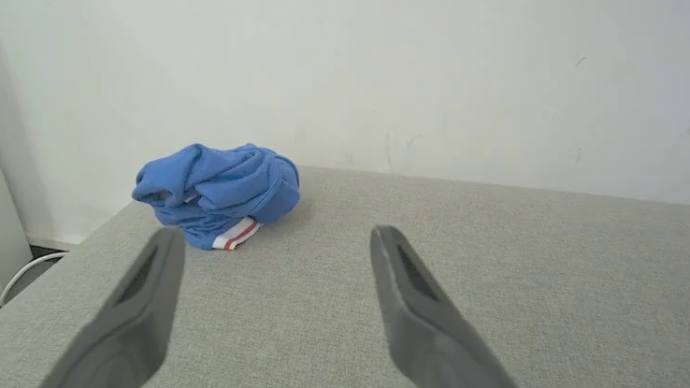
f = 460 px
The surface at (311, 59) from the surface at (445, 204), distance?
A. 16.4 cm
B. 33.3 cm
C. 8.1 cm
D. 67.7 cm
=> B
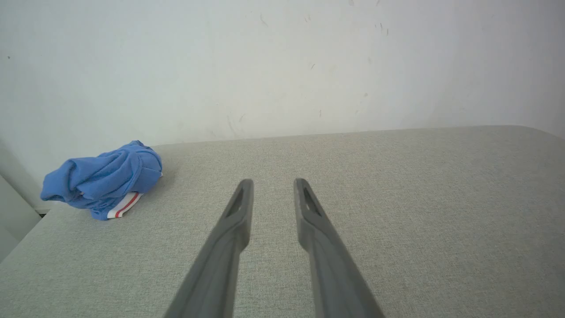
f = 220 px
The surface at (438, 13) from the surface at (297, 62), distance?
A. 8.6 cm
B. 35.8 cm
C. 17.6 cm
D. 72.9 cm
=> B
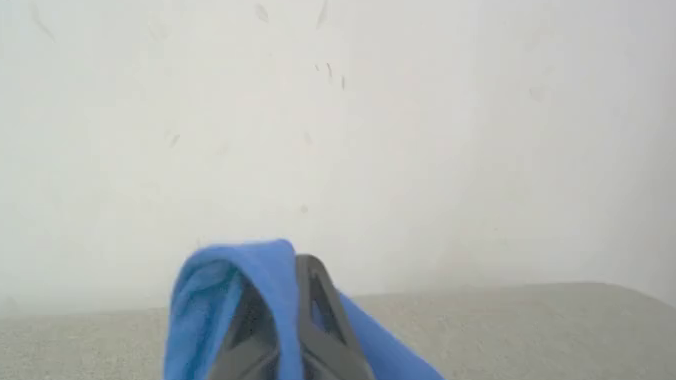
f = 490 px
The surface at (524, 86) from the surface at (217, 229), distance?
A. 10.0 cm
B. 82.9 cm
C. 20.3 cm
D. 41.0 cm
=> D
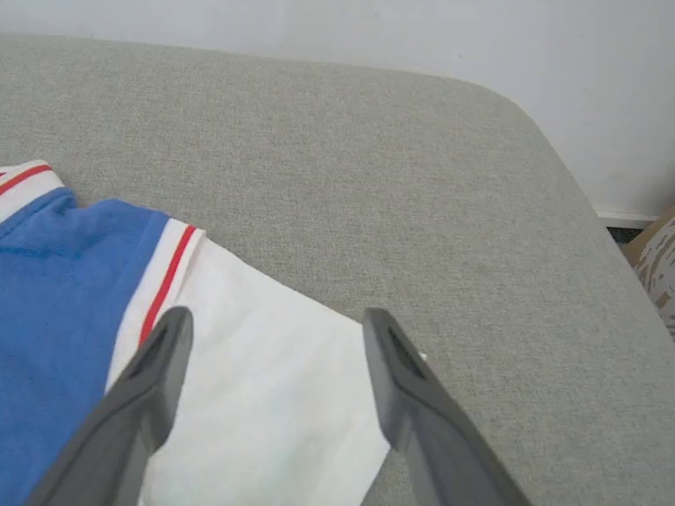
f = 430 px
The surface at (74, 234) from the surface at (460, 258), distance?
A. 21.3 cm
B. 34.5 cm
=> A
